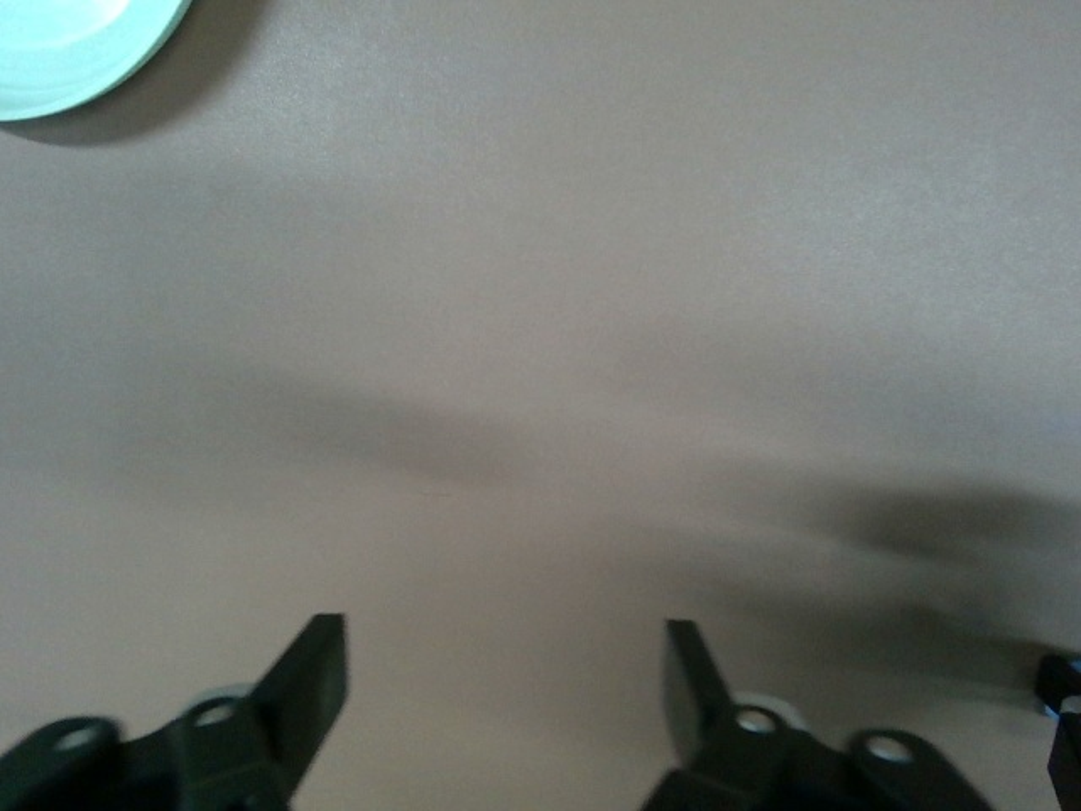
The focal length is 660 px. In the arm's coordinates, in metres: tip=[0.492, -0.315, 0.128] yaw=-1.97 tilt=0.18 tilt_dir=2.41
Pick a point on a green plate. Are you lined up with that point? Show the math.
Green plate: pixel (70, 43)
Where the gripper would land: (540, 474)
Error right in the picture ~ -0.174 m
Error up in the picture ~ 0.177 m
Picture right, in the arm's axes = (cos(yaw), sin(yaw)) = (cos(-1.97), sin(-1.97)) = (-0.389, -0.921)
Picture up, in the arm's axes = (-sin(yaw), cos(yaw)) = (0.921, -0.389)
Move = error right * picture right + error up * picture up = -0.174 * (-0.389, -0.921) + 0.177 * (0.921, -0.389) = (0.231, 0.091) m
New position = tip + move = (0.492, -0.315) + (0.231, 0.091) = (0.723, -0.224) m
Length of the move = sqrt(0.231**2 + 0.091**2) = 0.248 m
Lined up (within 0.02 m)? 0.248 >= 0.02, so no
